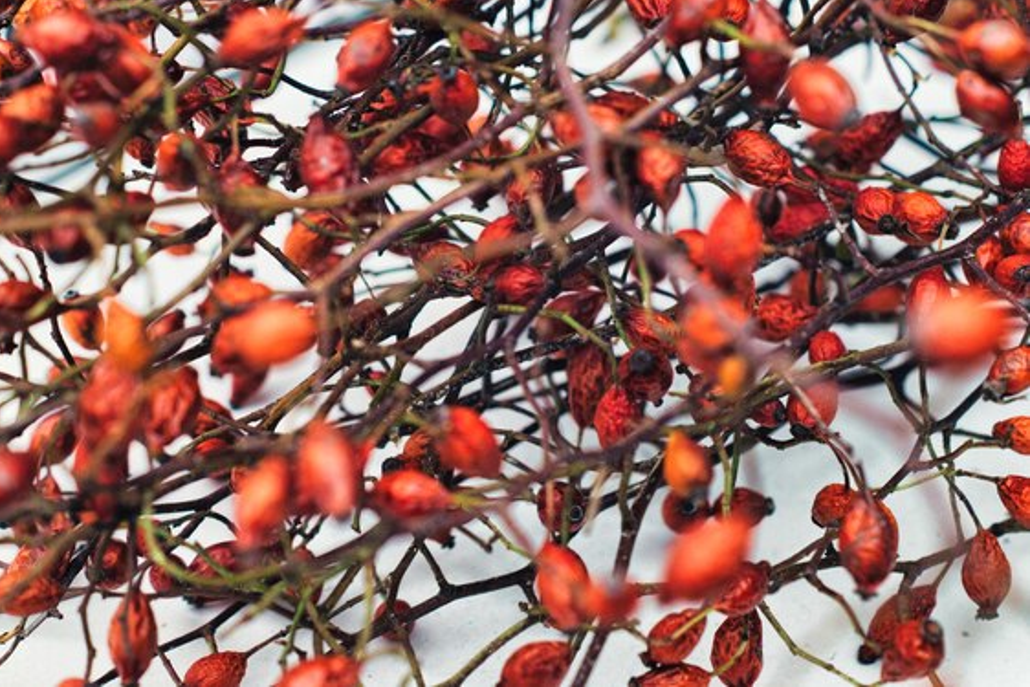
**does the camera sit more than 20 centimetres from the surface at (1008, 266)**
yes

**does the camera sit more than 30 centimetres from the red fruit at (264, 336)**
yes

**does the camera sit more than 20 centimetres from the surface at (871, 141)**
yes

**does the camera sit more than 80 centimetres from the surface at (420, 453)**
no

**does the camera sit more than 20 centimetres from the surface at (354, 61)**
yes

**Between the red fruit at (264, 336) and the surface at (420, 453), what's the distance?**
3.9 inches

